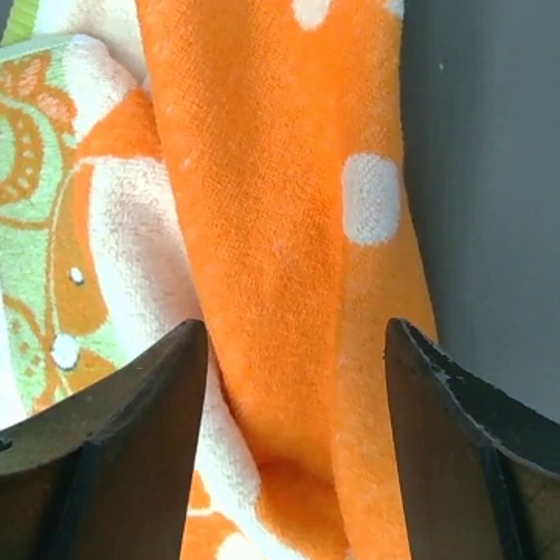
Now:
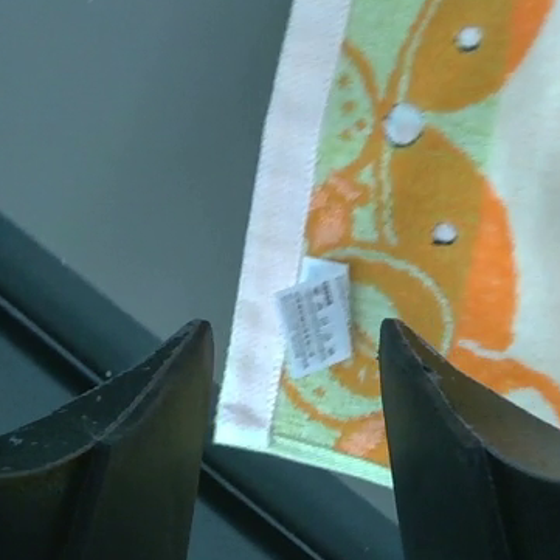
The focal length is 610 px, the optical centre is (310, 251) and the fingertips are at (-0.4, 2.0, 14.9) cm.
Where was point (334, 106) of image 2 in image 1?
[15, 349]
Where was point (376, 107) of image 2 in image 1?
[42, 343]
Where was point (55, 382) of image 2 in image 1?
out of view
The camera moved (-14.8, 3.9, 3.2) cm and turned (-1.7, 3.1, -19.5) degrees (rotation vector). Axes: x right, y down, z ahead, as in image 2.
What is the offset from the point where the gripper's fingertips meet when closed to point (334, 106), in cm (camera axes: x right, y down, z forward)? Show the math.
Match in image 1: (15, 349)
Lens distortion: small
Corrected for the turn = (15, 349) rotated by (1.7, -3.1, 19.5) degrees = (-39, 221)
Parallax in x = -39 - 334 = -373 px
Pixels from centre = -39 - 310 = -349 px
Depth = (focal length * move right - pixels from centre * move ahead) / parallax = (610 * (-14.8) - (-349) * 3.2) / (-373) = (-9028 - (-1116.8)) / (-373) = -7911.2 / (-373) = 21.2 cm
Right of the camera = (x - centre x) * depth / focal length = (334 - 310) * 21.2 / 610 = 0.8 cm
Down from the camera = (y - centre y) * depth / focal length = (106 - 251) * 21.2 / 610 = -5.0 cm
From the fingertips = (right, down, depth) - fingertips = (0.8, -5.0, 21.2) - (-0.4, 2.0, 14.9) = (1.2, -7.0, 6.3) cm
Between the fingers? no
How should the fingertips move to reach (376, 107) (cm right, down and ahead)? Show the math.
Match in image 1: (42, 343)
Lens distortion: small
Corrected for the turn = (42, 343) rotated by (1.7, -3.1, 19.5) degrees = (-10, 225)
Parallax in x = -10 - 376 = -386 px
Pixels from centre = -10 - 310 = -320 px
Depth = (focal length * move right - pixels from centre * move ahead) / parallax = (610 * (-14.8) - (-320) * 3.2) / (-386) = (-9028 - (-1024)) / (-386) = -8004 / (-386) = 20.7 cm
Right of the camera = (x - centre x) * depth / focal length = (376 - 310) * 20.7 / 610 = 2.2 cm
Down from the camera = (y - centre y) * depth / focal length = (107 - 251) * 20.7 / 610 = -4.9 cm
From the fingertips = (right, down, depth) - fingertips = (2.2, -4.9, 20.7) - (-0.4, 2.0, 14.9) = (2.6, -6.9, 5.8) cm
Between the fingers? no
